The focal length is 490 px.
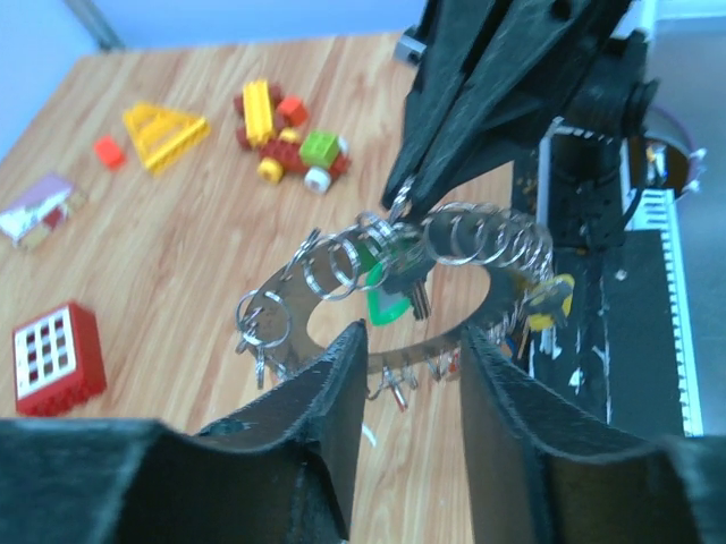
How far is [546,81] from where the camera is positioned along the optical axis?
0.181 metres

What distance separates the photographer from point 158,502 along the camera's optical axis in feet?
0.112

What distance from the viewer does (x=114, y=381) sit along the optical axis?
0.495m

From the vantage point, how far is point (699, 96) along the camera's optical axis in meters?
0.499

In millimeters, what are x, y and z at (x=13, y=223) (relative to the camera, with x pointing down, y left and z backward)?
(-57, 410, -623)

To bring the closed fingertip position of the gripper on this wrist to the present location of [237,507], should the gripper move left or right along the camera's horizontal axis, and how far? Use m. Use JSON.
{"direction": "left", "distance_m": 0.027}

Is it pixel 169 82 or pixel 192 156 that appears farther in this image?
pixel 169 82

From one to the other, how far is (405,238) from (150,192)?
0.544 meters

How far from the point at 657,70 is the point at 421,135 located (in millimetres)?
531

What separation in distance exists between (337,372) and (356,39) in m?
0.689

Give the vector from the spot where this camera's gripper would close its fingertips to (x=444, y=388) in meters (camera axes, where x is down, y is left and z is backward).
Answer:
(0.079, -0.053, -0.259)

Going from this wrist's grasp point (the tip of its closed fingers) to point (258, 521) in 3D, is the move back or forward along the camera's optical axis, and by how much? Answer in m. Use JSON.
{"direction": "back", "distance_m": 0.099}

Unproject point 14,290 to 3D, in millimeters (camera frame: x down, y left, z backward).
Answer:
(21, 390, -594)

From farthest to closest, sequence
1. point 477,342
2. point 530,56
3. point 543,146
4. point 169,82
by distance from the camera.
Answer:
1. point 169,82
2. point 543,146
3. point 530,56
4. point 477,342

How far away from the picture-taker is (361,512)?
374 mm

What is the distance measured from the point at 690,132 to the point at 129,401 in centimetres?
61.9

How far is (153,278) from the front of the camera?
0.552 meters

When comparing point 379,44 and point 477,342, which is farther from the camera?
point 379,44

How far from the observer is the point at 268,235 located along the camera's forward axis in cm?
54.4

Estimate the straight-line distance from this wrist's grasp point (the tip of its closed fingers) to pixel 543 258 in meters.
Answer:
0.063

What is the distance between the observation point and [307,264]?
0.165m

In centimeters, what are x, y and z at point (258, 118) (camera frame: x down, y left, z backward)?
(-18.5, 12.4, -60.7)

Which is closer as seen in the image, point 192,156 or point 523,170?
point 523,170

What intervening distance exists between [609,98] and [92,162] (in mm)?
637

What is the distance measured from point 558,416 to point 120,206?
2.112 feet

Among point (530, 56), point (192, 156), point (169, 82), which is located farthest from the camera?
point (169, 82)

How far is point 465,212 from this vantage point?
168mm
